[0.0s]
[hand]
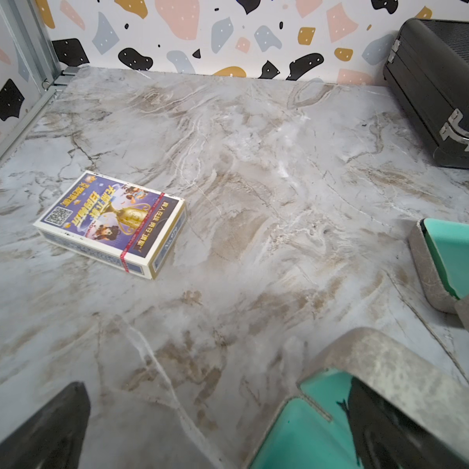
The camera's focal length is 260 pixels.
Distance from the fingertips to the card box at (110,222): 131 millimetres.
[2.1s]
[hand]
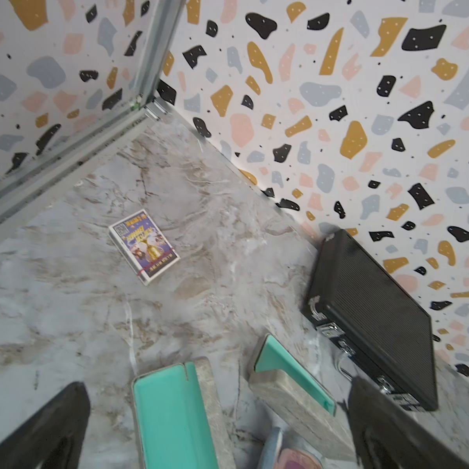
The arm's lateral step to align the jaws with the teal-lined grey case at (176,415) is 49 millimetres left.
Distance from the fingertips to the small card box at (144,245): 290 millimetres.
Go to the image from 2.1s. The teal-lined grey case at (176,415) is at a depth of 312 millimetres.
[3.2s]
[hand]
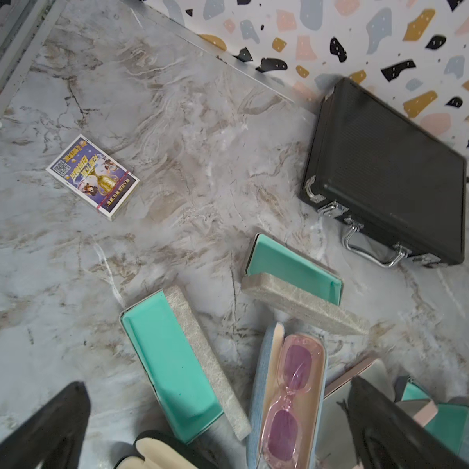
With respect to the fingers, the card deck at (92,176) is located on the left.
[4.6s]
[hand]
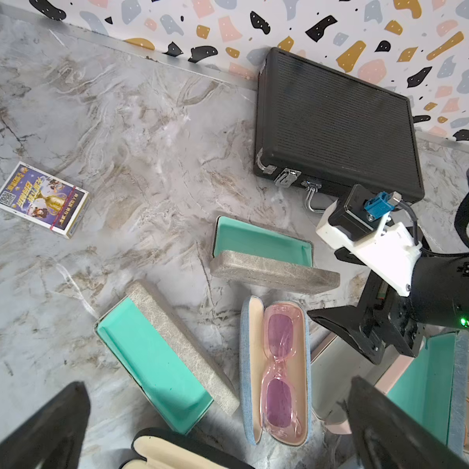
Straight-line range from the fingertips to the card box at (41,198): 328 millimetres.
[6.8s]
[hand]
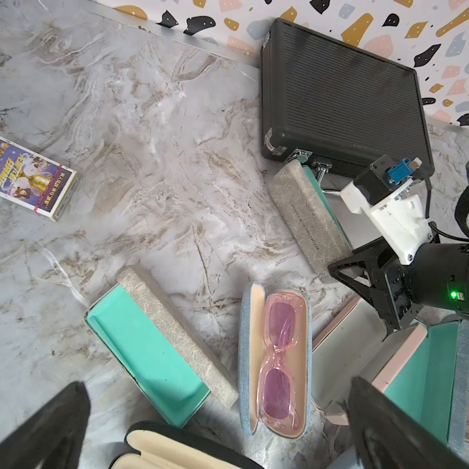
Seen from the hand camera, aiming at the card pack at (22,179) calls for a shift up.
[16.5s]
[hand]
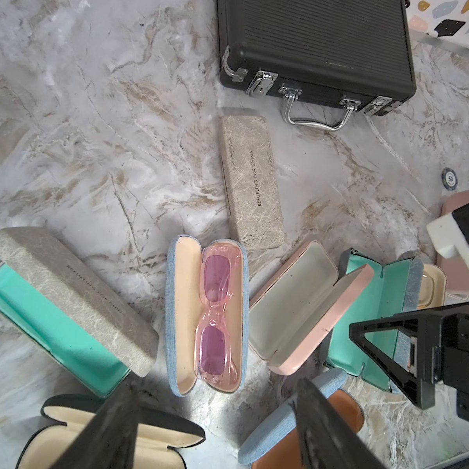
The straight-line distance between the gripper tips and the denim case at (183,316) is 210 millimetres.
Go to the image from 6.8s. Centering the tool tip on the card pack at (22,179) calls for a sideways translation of 217 millimetres left.
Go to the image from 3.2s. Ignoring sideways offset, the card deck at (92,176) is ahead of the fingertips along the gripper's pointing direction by 258 millimetres.
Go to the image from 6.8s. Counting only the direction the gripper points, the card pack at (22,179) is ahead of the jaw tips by 232 millimetres.
